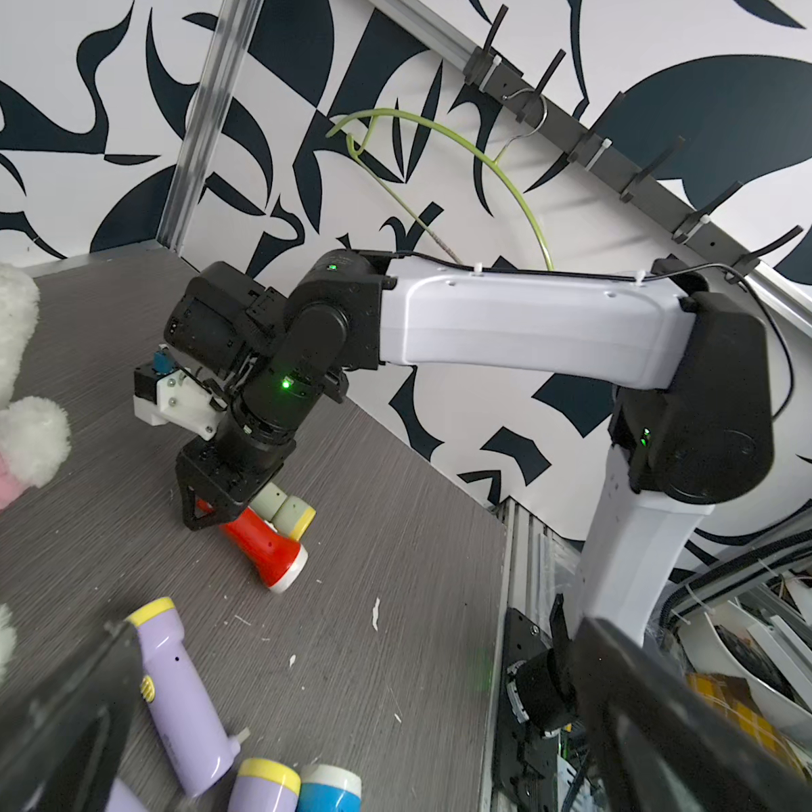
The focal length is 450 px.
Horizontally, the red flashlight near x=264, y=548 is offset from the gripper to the left.
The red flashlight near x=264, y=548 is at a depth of 43.8 cm.
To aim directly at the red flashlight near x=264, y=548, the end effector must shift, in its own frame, down.
